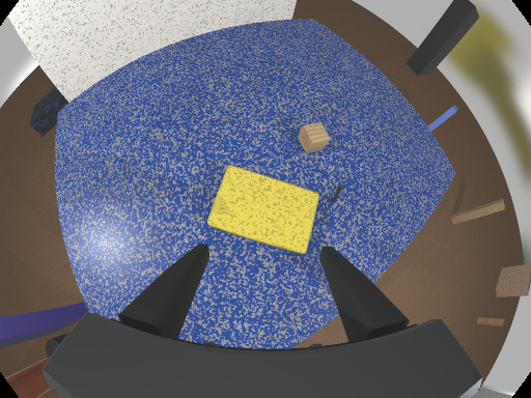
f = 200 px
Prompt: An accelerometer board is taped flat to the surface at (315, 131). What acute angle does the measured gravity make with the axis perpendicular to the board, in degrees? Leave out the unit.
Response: 0

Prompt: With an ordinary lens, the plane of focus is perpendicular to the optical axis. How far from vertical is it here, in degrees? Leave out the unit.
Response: 73

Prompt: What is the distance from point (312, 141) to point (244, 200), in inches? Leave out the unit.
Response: 4.3

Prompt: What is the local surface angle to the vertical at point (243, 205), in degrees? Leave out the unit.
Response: 90

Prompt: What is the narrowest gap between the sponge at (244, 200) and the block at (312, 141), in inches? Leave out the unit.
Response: 2.3

